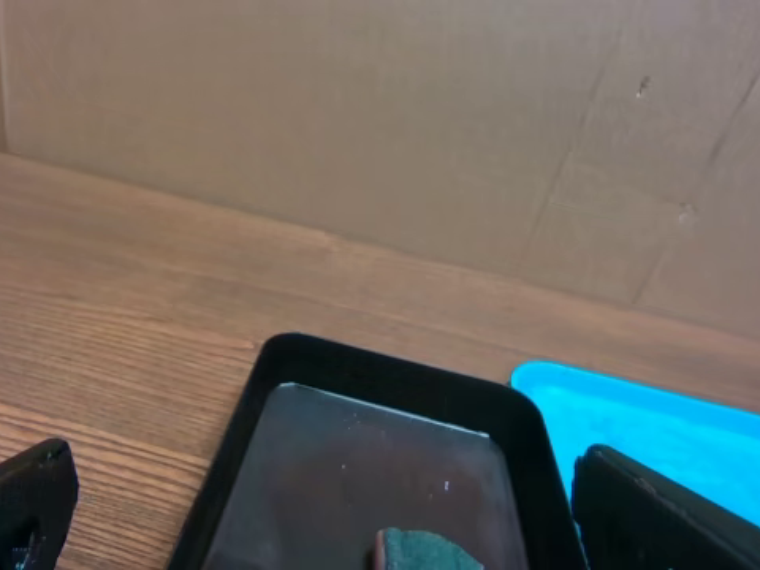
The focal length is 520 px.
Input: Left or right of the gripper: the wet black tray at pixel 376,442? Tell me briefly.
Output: Confirmed: right.
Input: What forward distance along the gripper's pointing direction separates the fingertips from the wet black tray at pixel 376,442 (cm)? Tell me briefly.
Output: Approximately 18.8 cm.
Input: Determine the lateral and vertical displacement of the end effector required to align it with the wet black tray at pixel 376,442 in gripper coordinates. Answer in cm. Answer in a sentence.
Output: The gripper should go 3.3 cm to the right and 16.9 cm down.
